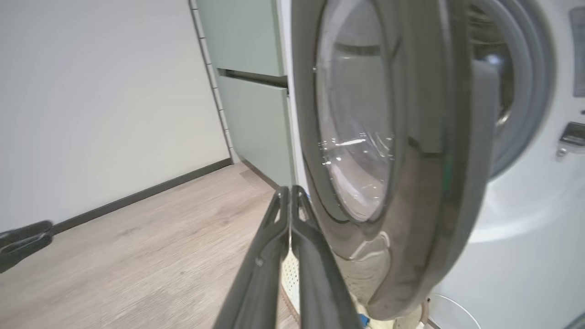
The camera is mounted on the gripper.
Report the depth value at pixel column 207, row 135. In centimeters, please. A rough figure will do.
~117 centimeters

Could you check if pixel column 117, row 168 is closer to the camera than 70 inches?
yes

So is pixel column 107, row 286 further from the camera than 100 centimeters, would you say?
no

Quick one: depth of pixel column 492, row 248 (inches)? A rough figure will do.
~12 inches

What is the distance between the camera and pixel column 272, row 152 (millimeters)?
~829 millimeters

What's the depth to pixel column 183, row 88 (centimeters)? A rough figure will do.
~102 centimeters

